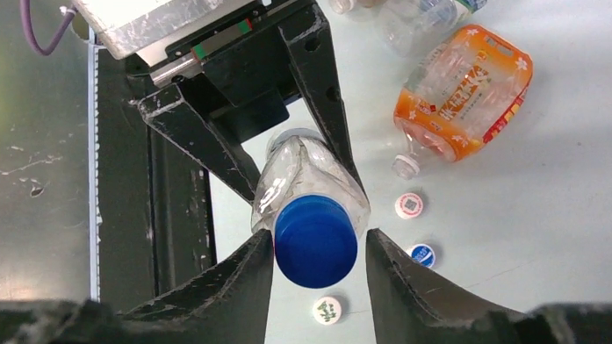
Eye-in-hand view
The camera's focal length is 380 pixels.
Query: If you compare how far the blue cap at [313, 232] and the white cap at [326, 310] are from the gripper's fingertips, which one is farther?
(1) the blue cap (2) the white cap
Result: (2)
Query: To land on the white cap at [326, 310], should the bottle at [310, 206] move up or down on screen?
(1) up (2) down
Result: (2)
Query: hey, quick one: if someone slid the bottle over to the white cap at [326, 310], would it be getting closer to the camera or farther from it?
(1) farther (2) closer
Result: (1)
